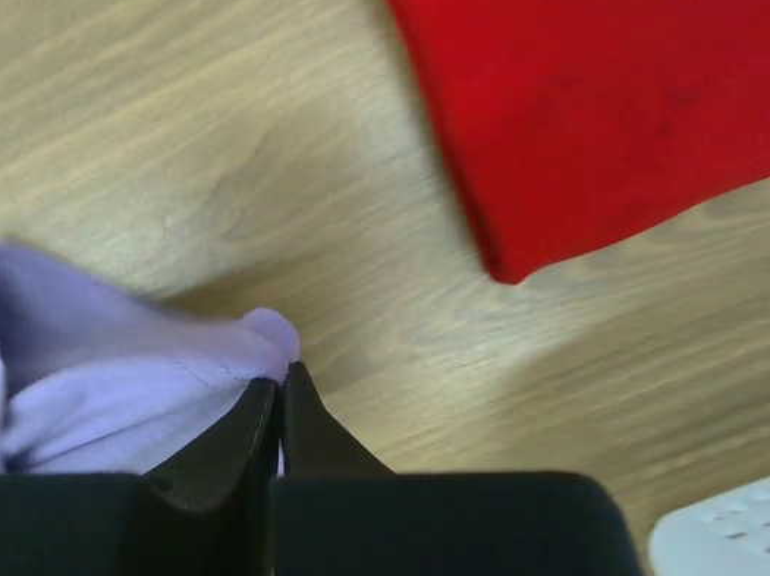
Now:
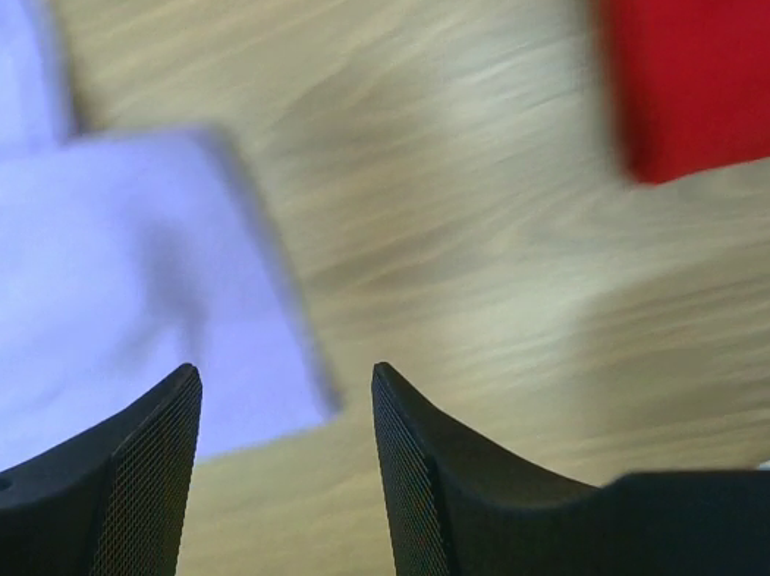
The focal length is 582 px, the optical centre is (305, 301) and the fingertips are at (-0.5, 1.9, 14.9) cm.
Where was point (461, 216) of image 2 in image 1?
[341, 327]
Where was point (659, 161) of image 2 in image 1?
[506, 265]
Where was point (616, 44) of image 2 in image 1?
[449, 159]
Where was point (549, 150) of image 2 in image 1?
[414, 255]
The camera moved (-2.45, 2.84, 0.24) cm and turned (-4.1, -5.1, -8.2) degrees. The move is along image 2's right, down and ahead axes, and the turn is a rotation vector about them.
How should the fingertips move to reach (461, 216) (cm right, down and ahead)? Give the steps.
Same point in image 1: (341, 327)
Lens distortion: small
Without the rotation = (341, 327) rotated by (4.1, 5.1, 8.2) degrees = (392, 294)
Shift in y = 294 - 216 = 78 px
Pixels from centre = 294 - 301 = -7 px
Depth = (focal length * move down - pixels from centre * move ahead) / shift = (582 * 2.84 - (-7) * 0.24) / 78 = (1652.88 - (-1.68)) / 78 = 1654.56 / 78 = 21.2 cm
Right of the camera = (x - centre x) * depth / focal length = (461 - 305) * 21.2 / 582 = 5.7 cm
Down from the camera = (y - centre y) * depth / focal length = (216 - 301) * 21.2 / 582 = -3.1 cm
From the fingertips = (right, down, depth) - fingertips = (5.7, -3.1, 21.2) - (-0.5, 1.9, 14.9) = (6.2, -5.0, 6.3) cm
Between the fingers? no
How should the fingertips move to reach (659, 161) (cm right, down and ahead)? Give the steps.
Same point in image 1: (506, 265)
Lens distortion: small
Without the rotation = (506, 265) rotated by (4.1, 5.1, 8.2) degrees = (573, 255)
Shift in y = 255 - 161 = 94 px
Pixels from centre = 255 - 301 = -46 px
Depth = (focal length * move down - pixels from centre * move ahead) / shift = (582 * 2.84 - (-46) * 0.24) / 94 = (1652.88 - (-11.04)) / 94 = 1663.92 / 94 = 17.7 cm
Right of the camera = (x - centre x) * depth / focal length = (659 - 305) * 17.7 / 582 = 10.8 cm
Down from the camera = (y - centre y) * depth / focal length = (161 - 301) * 17.7 / 582 = -4.3 cm
From the fingertips = (right, down, depth) - fingertips = (10.8, -4.3, 17.7) - (-0.5, 1.9, 14.9) = (11.3, -6.2, 2.8) cm
Between the fingers? no
